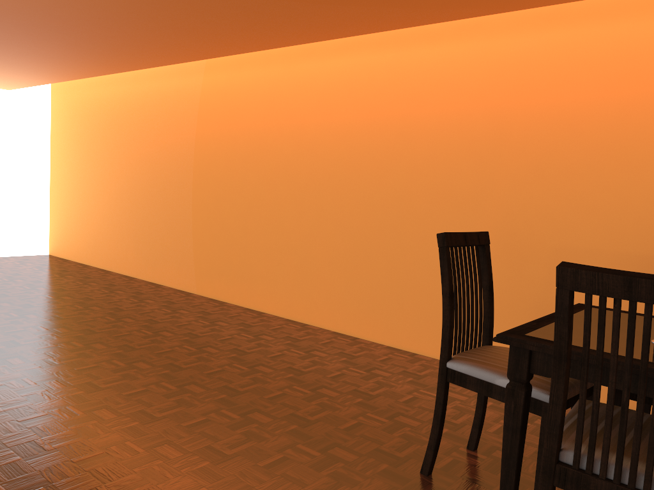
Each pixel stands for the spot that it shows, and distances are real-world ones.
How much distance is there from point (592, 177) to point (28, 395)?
2639 millimetres

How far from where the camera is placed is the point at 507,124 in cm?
287

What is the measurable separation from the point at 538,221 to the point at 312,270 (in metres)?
1.52

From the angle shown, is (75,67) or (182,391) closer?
(182,391)

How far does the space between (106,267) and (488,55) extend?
13.4ft

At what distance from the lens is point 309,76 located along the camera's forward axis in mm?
3719

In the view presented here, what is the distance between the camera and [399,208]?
331 cm

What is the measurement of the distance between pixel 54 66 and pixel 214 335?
2529mm

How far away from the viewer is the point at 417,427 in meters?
2.23

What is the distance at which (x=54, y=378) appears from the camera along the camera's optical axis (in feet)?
8.30

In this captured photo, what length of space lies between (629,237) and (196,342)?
229 cm

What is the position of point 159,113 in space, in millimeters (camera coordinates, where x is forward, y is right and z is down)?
(4821, -1427, -1123)

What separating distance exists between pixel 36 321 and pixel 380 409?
2.29m

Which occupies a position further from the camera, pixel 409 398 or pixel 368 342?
pixel 368 342

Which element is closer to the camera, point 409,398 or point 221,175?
point 409,398

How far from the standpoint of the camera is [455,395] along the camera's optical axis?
2.62 metres

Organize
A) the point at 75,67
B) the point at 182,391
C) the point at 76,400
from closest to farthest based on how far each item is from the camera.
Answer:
1. the point at 76,400
2. the point at 182,391
3. the point at 75,67

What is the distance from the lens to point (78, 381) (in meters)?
2.50

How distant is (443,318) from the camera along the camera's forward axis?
181cm

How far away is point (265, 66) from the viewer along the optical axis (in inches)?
157

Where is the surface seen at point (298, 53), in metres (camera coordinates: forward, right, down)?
(3.77, -0.19, -1.28)

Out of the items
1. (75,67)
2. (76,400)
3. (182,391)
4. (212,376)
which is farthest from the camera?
(75,67)

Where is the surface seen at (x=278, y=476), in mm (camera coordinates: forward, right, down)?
(1791, -153, 734)
